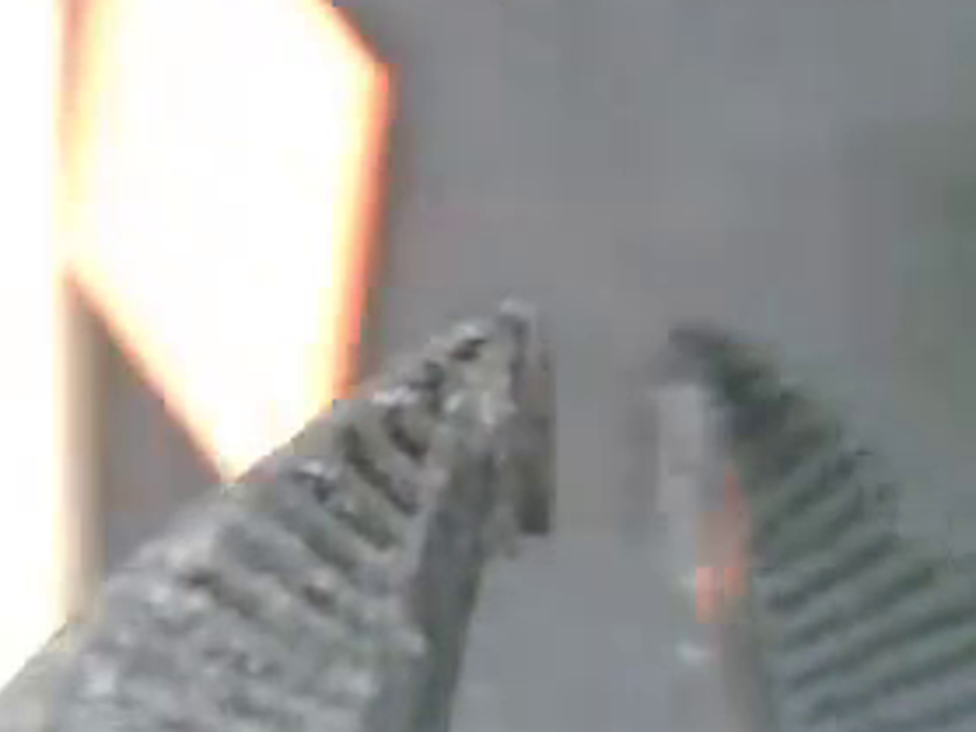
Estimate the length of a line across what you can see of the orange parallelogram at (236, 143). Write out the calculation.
True size ≈ 3.5 cm
Edges: (69, 129), (386, 157)
Size in the image = sqrt((386 - 69)^2 + (157 - 129)^2) = 318 px
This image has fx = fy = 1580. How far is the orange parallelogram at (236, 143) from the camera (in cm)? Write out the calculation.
Distance = focal length * true size / size in the image = 1580 * 3.5 / 318 = 17.4 cm
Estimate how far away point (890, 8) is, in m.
0.176
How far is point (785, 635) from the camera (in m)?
0.093
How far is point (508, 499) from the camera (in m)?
0.122
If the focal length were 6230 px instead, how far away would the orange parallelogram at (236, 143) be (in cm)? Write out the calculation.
Distance = focal length * true size / size in the image = 6230 * 3.5 / 318 = 68.6 cm
